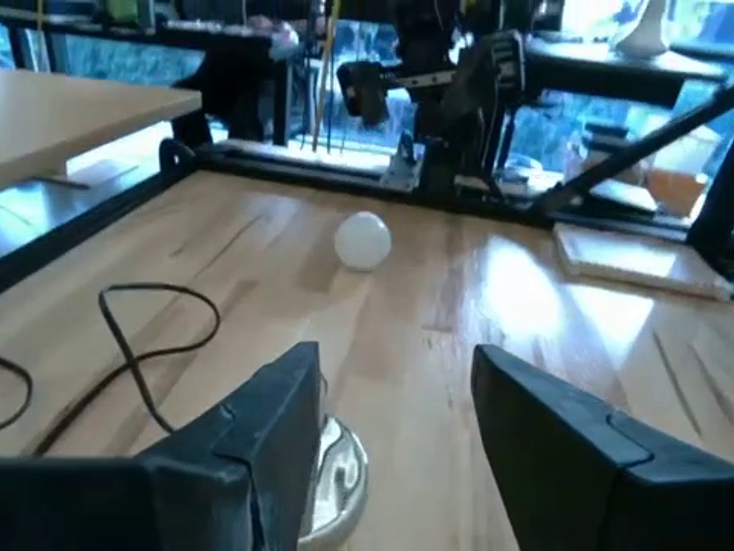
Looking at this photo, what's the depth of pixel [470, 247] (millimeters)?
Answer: Roughly 618 millimeters.
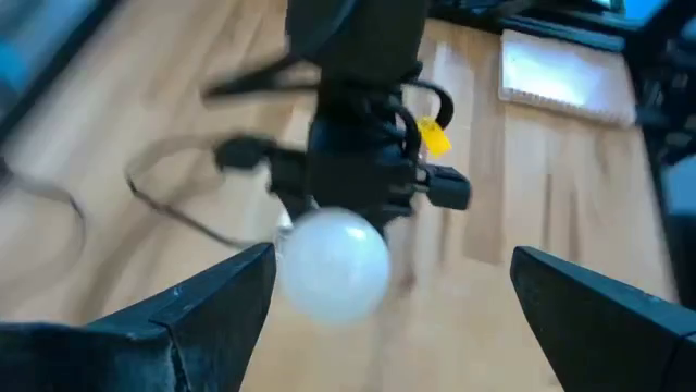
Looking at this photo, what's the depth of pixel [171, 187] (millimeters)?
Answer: Roughly 369 millimeters.
